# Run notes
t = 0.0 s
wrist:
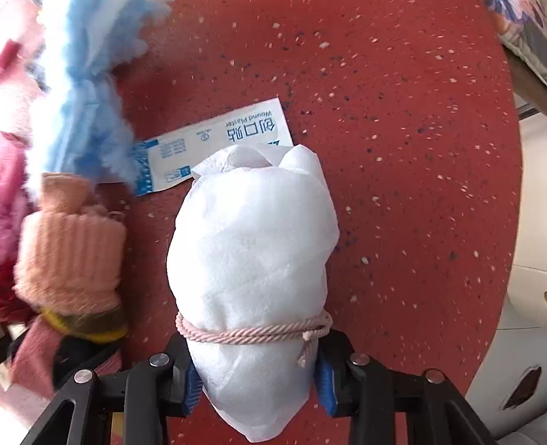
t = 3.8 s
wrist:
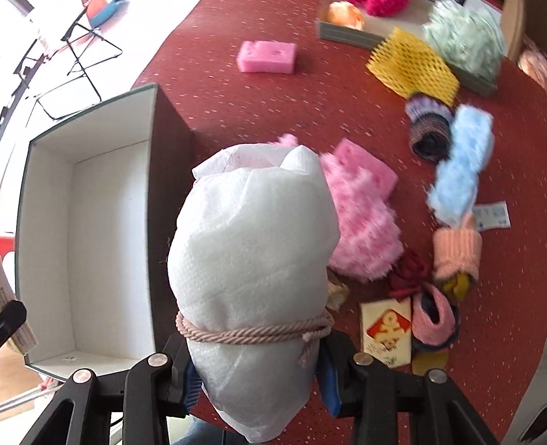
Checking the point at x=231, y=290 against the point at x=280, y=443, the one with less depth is the point at x=231, y=290.
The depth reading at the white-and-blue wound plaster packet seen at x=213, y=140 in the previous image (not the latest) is 126 millimeters.
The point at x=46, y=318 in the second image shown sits 216 millimeters from the camera.
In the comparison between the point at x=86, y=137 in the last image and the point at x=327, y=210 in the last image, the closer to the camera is the point at x=327, y=210 in the last image.
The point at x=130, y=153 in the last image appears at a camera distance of 297 millimeters.
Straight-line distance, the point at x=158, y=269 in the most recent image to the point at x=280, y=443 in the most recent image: 243 millimeters.
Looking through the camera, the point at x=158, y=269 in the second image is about 185 millimeters away.
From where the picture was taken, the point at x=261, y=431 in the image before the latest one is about 79 millimeters away.
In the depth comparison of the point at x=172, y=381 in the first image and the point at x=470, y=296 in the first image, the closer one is the point at x=172, y=381 in the first image.
